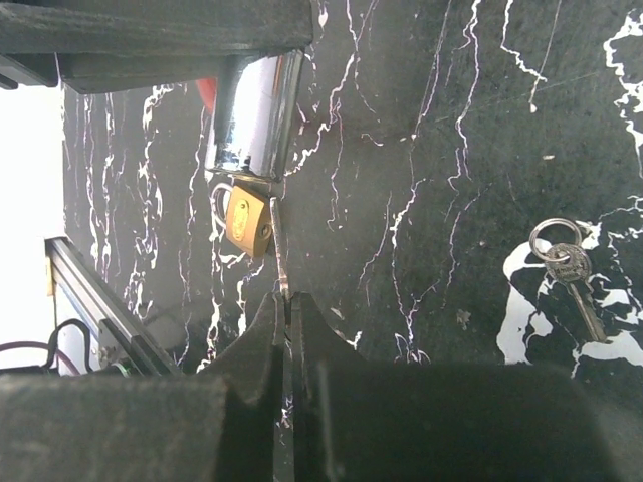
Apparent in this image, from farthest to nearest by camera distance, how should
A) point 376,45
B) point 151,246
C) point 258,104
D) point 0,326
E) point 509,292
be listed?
point 0,326
point 151,246
point 376,45
point 509,292
point 258,104

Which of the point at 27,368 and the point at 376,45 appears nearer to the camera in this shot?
the point at 376,45

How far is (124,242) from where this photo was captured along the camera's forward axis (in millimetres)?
431

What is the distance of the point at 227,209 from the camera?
0.293 m

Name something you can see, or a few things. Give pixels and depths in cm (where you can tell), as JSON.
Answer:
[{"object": "chrome lock barrel", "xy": [257, 105], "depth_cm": 12.3}, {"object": "thin silvery metal key", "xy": [280, 256]}]

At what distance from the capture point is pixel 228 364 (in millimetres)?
82

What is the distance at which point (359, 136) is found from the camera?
0.682 ft

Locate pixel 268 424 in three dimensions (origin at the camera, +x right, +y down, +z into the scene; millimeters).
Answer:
(-6, 21, 49)

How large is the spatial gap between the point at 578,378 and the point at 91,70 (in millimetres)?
191

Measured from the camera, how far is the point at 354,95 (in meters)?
0.207

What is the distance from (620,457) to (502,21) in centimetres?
15.4

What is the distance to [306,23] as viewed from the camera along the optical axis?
12.0cm

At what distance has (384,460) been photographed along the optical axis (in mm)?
30

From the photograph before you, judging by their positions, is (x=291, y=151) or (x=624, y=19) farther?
(x=291, y=151)

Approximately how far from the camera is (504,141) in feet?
0.532

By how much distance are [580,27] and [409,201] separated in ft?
0.276

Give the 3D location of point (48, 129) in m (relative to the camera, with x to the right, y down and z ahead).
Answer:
(-0.373, -0.153, 0.573)

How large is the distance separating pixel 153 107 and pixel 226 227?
0.483ft
